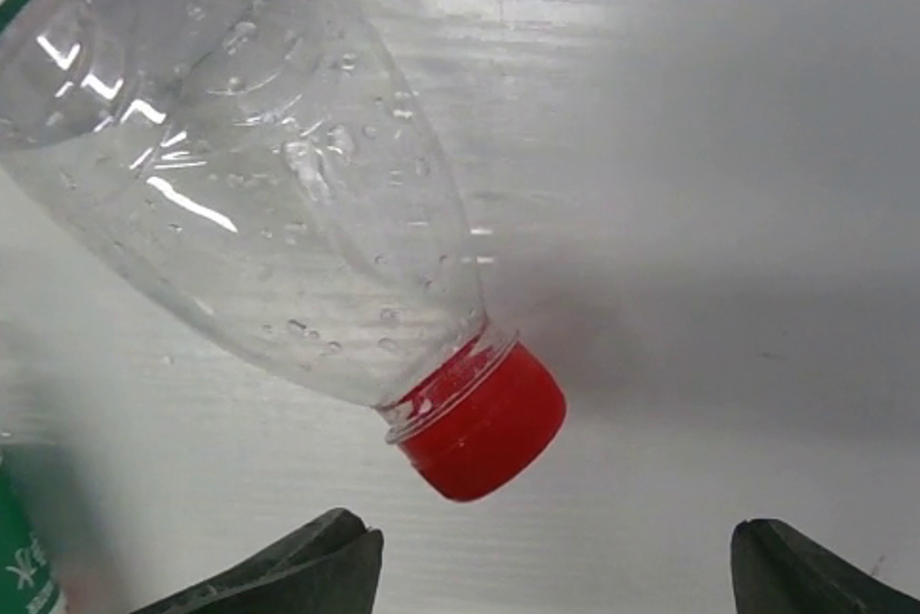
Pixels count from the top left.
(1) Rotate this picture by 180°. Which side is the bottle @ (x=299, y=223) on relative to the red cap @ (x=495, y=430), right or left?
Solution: right
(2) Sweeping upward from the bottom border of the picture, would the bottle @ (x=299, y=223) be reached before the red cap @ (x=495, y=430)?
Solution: no
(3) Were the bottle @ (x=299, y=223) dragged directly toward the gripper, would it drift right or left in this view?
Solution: right
